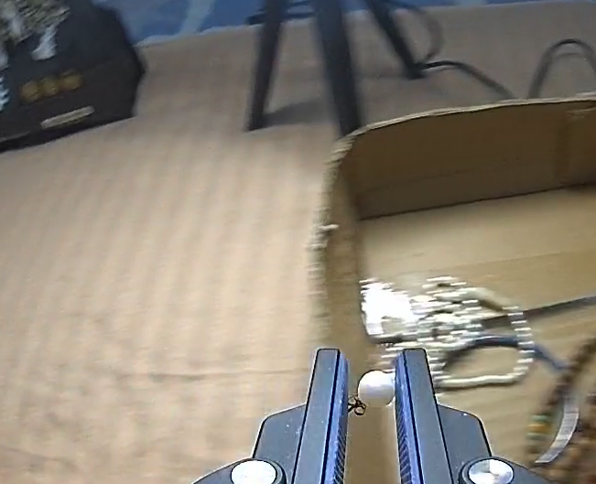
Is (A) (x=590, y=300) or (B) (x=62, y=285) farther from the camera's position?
(B) (x=62, y=285)

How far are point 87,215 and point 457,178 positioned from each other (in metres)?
0.252

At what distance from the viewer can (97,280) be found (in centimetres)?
34.0

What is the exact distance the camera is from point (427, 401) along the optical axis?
0.097 m

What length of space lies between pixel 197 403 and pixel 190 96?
0.861ft

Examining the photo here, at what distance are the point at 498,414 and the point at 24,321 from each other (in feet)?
0.937

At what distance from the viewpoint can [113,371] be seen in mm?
295

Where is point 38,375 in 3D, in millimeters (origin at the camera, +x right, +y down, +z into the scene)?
(-155, 79, 304)

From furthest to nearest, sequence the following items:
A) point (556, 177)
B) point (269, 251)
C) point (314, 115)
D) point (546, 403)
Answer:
1. point (314, 115)
2. point (269, 251)
3. point (556, 177)
4. point (546, 403)

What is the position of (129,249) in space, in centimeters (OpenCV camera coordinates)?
(-10.8, 0.5, 35.1)

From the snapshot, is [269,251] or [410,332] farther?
[269,251]

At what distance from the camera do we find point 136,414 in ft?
0.904

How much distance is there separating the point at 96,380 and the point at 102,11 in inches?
10.70

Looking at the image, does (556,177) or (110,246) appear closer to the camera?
(556,177)

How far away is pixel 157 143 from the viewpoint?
1.358 ft

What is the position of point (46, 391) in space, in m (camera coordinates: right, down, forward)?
(-0.148, 0.086, 0.297)

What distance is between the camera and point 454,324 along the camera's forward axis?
25.6cm

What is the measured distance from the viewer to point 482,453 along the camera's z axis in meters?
0.085

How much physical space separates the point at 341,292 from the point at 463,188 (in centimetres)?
10.3

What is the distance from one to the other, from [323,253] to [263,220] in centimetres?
11.1

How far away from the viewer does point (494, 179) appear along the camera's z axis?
29.2 cm

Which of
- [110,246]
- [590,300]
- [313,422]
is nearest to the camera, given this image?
[313,422]

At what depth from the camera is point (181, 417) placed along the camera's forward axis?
0.270 metres
